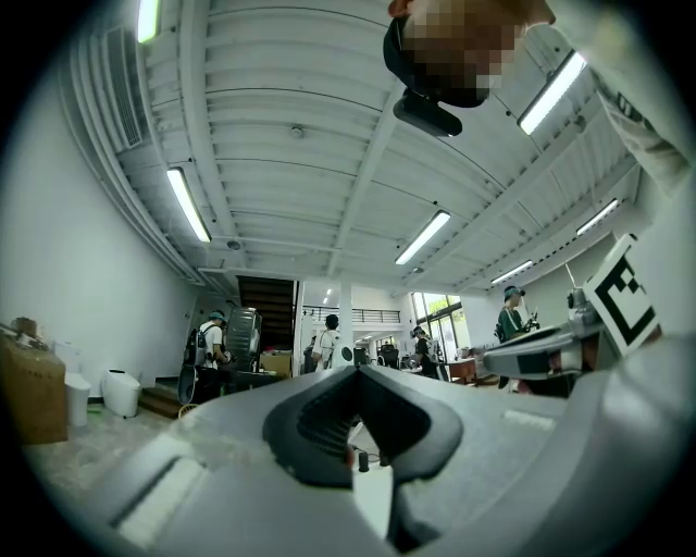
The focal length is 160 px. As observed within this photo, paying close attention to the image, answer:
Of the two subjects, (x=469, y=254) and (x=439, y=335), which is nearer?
(x=469, y=254)

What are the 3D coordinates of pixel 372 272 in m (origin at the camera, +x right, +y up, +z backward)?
(0.435, 0.203, -3.534)

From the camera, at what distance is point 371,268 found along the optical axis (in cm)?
337.3

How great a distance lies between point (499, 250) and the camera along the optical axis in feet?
9.217

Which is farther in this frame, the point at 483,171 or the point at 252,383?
the point at 252,383

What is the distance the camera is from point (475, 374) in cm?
323.2

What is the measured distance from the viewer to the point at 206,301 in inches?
131.05

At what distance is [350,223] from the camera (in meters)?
2.018

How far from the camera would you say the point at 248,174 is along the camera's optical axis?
4.655ft

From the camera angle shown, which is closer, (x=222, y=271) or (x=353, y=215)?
(x=353, y=215)

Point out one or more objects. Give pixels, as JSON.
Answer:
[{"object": "white ribbed ceiling", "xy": [295, 110]}]

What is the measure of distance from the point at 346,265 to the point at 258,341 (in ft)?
7.345

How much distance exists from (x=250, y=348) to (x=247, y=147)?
112.70 inches

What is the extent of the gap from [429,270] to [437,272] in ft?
2.334

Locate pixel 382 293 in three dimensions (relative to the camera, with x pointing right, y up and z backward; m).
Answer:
(1.055, -0.402, -5.738)

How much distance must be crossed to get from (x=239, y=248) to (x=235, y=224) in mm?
405

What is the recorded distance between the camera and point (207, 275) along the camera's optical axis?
8.975 ft

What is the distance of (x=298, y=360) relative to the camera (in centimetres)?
269.6
